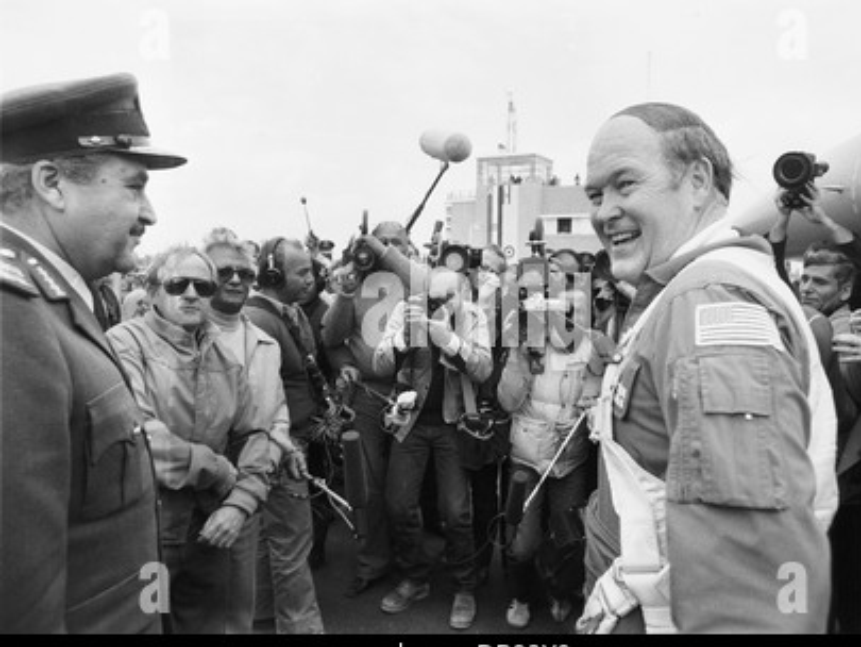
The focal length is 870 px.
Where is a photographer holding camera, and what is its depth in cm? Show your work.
Location: (373, 384)
Edge pixels: (360, 592), (377, 226)
Span in the image = √((377 − 360)² + (592 − 226)²) = 366 px
True span ≈ 162.3 cm
Distance = focal length × true span / span in the image = 870 × 162.3 / 366 = 385.8 cm
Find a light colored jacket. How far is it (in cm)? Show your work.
Location: (194, 420)
Edge pixels: (154, 311), (247, 513)
Span in the image = √((247 − 154)² + (513 − 311)²) = 222 px
True span ≈ 67.6 cm
Distance = focal length × true span / span in the image = 870 × 67.6 / 222 = 264.9 cm
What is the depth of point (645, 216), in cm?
183.6
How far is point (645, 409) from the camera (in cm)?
172.6
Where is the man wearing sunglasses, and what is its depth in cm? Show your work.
Location: (266, 399)
Edge pixels: (232, 233), (249, 628)
Span in the image = √((249 − 232)² + (628 − 233)²) = 395 px
True span ≈ 141.1 cm
Distance = focal length × true span / span in the image = 870 × 141.1 / 395 = 310.8 cm
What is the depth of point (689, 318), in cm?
163.4
